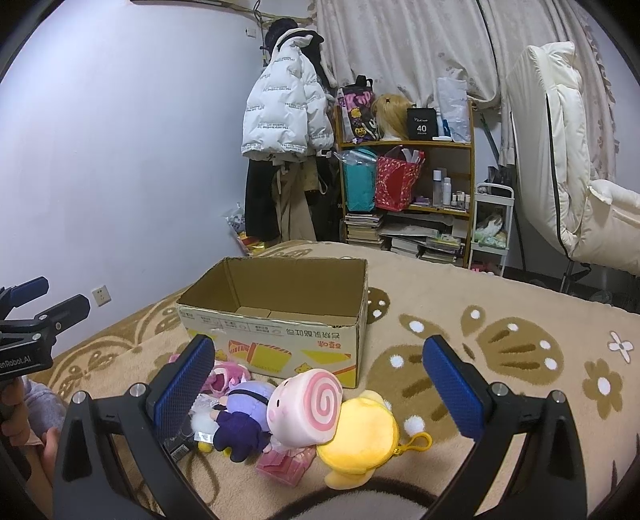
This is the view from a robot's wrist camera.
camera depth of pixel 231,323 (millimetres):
268
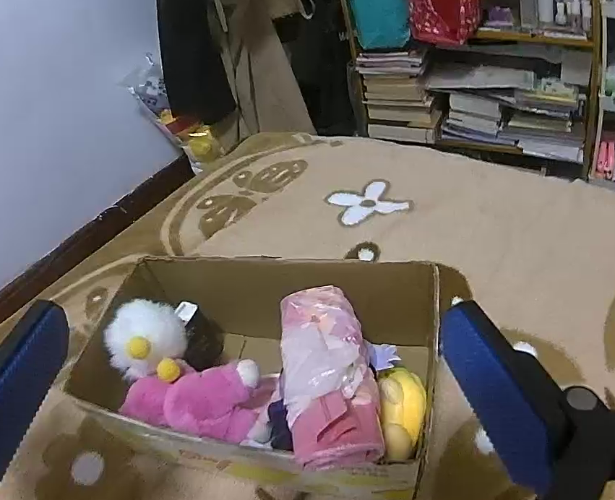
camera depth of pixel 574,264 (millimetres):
404
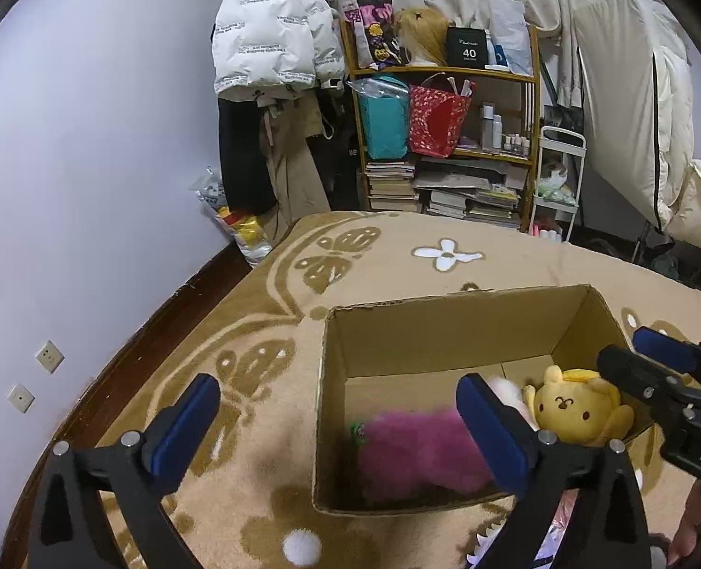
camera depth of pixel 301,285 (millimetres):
433
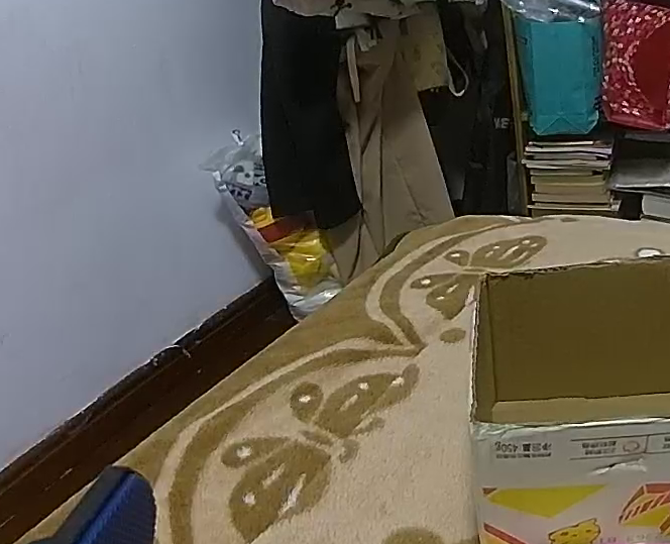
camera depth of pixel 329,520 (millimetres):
366
